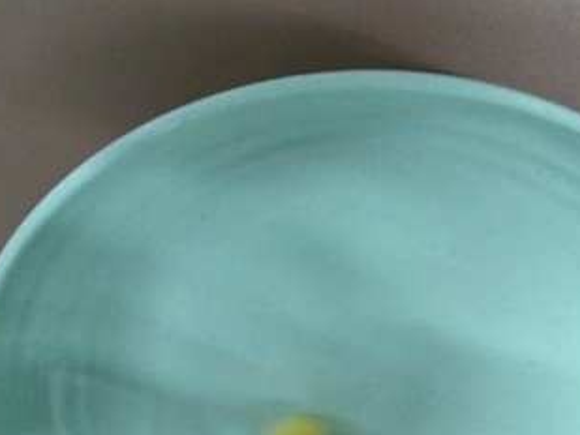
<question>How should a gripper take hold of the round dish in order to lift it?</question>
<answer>It should grip the rim gently and keep the dish level while lifting.</answer>
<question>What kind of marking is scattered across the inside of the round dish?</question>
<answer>Faint, small dark specks</answer>
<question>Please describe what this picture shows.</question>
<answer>A round, pale teal dish rests on a brown surface, with part of a blurry yellow object visible at the bottom edge of the picture.</answer>
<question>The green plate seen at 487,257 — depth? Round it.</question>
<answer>17 cm.</answer>
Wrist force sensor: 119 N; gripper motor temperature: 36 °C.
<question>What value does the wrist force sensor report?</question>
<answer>119 N</answer>
